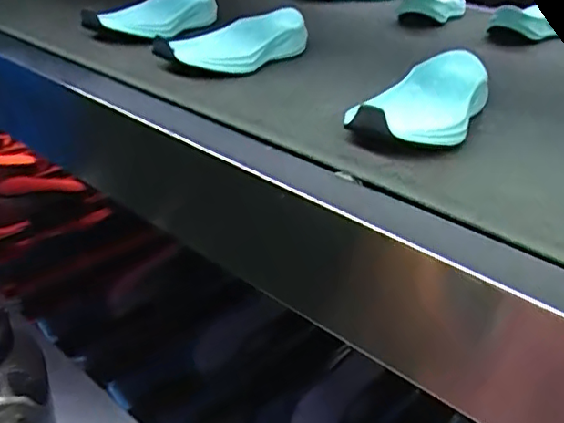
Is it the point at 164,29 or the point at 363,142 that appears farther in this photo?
the point at 164,29

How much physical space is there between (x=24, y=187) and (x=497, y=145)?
1034 millimetres

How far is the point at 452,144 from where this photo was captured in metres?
0.45

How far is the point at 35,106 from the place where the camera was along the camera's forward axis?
2.076ft

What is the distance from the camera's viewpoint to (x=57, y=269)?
1.16m

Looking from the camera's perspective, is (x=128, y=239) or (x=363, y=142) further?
(x=128, y=239)

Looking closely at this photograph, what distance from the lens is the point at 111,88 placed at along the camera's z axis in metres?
0.55

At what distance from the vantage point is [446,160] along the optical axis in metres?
0.44

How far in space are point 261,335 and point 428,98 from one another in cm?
52.3

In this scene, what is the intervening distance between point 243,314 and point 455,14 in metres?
0.58

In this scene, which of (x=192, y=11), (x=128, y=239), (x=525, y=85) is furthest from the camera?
(x=128, y=239)

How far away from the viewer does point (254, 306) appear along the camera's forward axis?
88.9cm

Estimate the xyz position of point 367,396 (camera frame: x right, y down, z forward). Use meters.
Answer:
(0.115, 0.247, 0.779)

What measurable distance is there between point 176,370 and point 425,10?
646mm

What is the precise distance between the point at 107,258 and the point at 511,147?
901 millimetres

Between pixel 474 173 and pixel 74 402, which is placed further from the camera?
pixel 74 402

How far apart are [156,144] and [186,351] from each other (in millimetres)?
428

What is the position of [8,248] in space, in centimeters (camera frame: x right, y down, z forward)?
(-56.1, 7.6, 119.2)

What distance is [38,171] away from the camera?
134.8cm

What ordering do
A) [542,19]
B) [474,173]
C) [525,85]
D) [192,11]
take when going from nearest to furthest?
[474,173] < [525,85] < [192,11] < [542,19]

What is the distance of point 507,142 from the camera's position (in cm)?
48.4

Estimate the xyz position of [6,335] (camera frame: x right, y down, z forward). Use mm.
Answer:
(-262, 118, 553)

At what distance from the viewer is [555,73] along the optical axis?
686 mm
